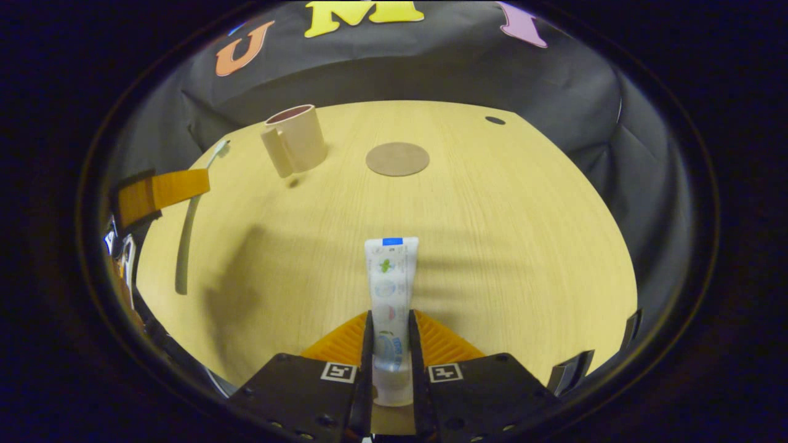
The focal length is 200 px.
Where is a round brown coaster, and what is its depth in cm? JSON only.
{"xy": [397, 159], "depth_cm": 26.8}
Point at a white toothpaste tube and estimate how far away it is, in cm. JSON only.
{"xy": [390, 277], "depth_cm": 13.2}
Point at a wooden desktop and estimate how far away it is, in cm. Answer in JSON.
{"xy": [523, 246], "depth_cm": 17.9}
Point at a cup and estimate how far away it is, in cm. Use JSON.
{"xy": [295, 138], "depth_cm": 21.3}
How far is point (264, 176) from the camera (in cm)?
26.6
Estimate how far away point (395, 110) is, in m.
0.398
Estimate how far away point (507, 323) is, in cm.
13.5
